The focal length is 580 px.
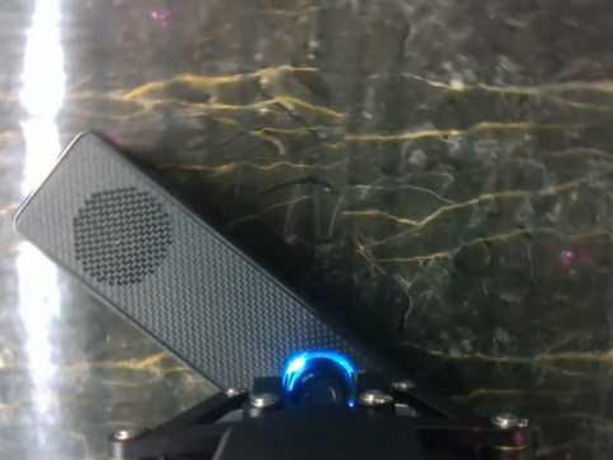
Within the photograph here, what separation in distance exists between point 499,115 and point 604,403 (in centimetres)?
16.8

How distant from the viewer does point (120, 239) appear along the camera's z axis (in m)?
0.260

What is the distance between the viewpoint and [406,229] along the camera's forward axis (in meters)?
0.310

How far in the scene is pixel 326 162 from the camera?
30.9cm

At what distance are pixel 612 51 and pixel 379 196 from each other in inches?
5.56

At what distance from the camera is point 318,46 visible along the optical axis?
11.90 inches

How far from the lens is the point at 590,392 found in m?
0.314

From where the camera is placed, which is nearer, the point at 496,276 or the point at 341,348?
the point at 341,348

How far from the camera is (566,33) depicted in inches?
11.60

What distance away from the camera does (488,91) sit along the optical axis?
300 mm

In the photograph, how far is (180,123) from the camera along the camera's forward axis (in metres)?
0.310

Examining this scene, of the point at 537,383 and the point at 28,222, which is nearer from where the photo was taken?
the point at 28,222

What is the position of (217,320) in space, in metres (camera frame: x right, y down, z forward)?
(-0.040, 0.041, 0.263)

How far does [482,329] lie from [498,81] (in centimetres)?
13.3

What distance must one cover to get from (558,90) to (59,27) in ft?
0.865

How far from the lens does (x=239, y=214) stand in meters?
0.314

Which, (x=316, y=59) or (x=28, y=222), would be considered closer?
(x=28, y=222)

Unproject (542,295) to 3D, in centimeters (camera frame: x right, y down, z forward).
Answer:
(12.8, 3.6, 31.0)

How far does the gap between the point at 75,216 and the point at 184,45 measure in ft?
0.356

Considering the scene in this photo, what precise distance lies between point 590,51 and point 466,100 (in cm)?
6.8

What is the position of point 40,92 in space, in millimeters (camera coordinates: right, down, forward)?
(-141, -73, 313)
